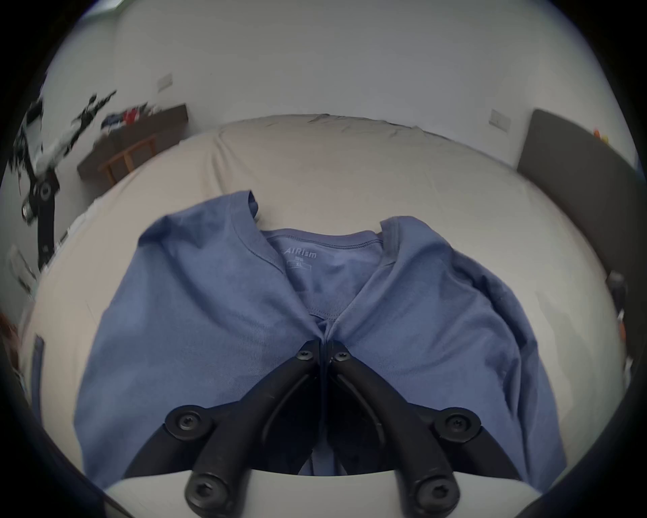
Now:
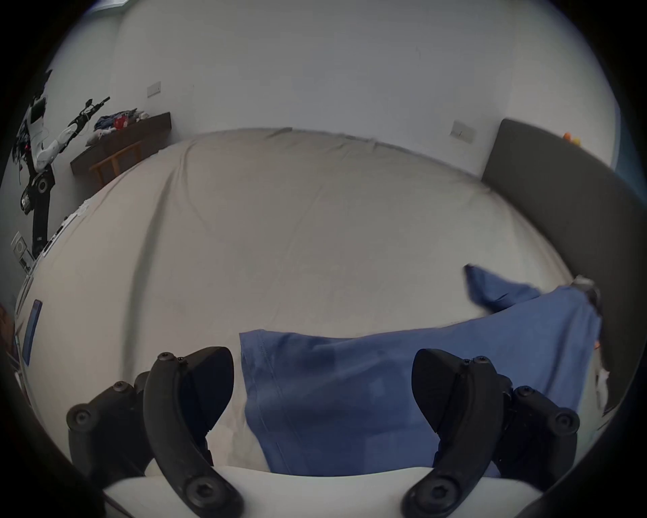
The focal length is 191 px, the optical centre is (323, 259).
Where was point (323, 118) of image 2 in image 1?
[362, 104]
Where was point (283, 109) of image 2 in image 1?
[318, 94]
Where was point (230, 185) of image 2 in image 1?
[320, 168]
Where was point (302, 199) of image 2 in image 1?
[424, 190]
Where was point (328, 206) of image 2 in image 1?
[453, 200]
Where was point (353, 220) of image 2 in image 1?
[483, 218]
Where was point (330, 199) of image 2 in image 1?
[448, 193]
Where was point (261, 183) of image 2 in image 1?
[360, 168]
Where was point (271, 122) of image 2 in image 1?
[304, 108]
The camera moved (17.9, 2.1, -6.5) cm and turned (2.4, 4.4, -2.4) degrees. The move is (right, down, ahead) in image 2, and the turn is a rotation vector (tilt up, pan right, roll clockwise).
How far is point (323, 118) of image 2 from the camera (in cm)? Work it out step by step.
Match in image 1: (362, 104)
Lens distortion: too large to triangulate
Estimated depth ≈ 89.7 cm
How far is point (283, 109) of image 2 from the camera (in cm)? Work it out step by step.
Match in image 1: (318, 94)
Lens distortion: too large to triangulate
Estimated depth ≈ 86.9 cm
